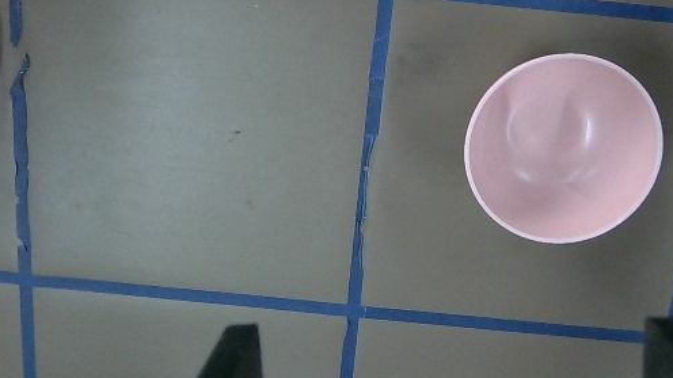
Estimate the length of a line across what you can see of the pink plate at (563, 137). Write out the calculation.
True size ≈ 12.0 cm
Edge pixels: (563, 54), (563, 241)
Size in the image = 241 − 54 = 187 px
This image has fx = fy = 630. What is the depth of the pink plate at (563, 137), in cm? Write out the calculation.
Distance = focal length × true size / size in the image = 630 × 12.0 / 187 = 40.4 cm
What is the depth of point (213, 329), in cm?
47.1
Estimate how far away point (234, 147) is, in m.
0.437
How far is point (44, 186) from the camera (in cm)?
44.5
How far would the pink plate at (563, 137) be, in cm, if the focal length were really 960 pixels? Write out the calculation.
Distance = focal length × true size / size in the image = 960 × 12.0 / 187 = 61.6 cm
